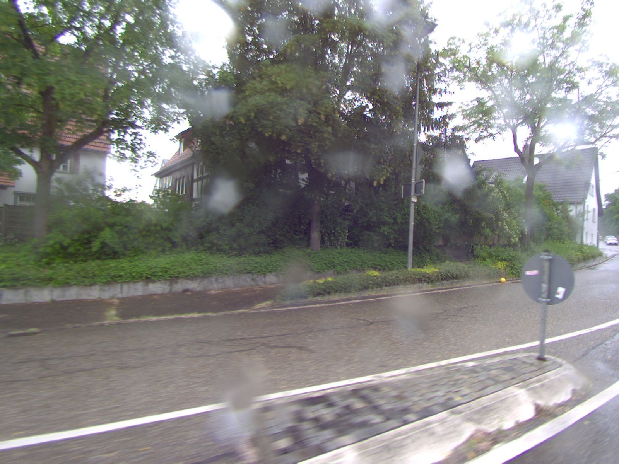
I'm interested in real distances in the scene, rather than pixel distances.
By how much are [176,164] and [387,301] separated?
15.0m

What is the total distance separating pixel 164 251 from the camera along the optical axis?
39.6ft

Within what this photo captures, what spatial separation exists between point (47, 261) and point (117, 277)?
1.79m

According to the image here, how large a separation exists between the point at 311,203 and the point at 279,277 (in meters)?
3.14

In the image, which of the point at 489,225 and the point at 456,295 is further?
the point at 489,225

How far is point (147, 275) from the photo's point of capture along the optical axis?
10673 mm

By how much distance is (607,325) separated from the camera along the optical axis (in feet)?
21.6

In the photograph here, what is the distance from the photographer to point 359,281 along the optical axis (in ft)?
34.8

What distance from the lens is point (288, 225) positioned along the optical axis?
14.3 metres

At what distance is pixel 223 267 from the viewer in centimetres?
1157

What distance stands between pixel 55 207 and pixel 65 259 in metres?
2.03

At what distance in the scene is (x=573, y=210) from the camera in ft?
102

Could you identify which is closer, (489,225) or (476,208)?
(476,208)

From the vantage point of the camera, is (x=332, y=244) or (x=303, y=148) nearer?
(x=303, y=148)

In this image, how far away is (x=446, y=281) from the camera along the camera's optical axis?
1236 cm

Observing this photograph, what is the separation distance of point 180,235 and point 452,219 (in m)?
11.1

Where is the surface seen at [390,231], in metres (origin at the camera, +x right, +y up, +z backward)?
(3.38, 0.04, -15.63)

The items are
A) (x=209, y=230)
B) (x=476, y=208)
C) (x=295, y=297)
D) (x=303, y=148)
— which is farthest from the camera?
(x=476, y=208)

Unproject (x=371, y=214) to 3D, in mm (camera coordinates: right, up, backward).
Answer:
(2576, 708, -15626)

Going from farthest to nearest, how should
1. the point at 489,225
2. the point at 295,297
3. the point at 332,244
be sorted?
the point at 489,225
the point at 332,244
the point at 295,297

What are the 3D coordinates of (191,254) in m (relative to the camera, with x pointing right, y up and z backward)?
(-3.45, -0.63, -11.48)

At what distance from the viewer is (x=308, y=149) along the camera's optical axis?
10812 millimetres

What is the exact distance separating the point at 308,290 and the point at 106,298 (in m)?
5.05
